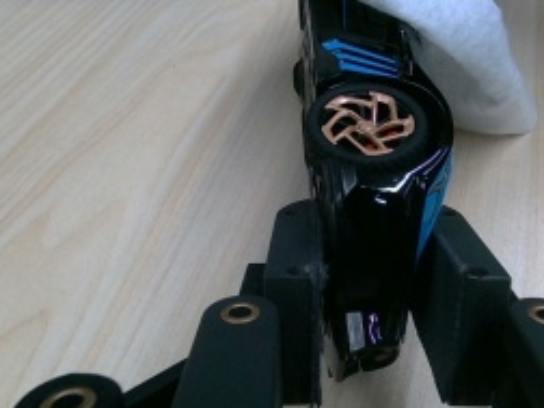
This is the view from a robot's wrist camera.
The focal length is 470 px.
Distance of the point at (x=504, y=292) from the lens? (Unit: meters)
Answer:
0.068 meters
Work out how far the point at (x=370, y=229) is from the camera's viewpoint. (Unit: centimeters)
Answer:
6.9 centimeters
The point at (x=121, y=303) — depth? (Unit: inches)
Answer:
5.5 inches
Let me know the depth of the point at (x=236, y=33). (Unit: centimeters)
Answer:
21.9 centimeters
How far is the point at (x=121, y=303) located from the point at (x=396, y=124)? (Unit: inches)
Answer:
4.1 inches
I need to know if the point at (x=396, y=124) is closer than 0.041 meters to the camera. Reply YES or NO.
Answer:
NO
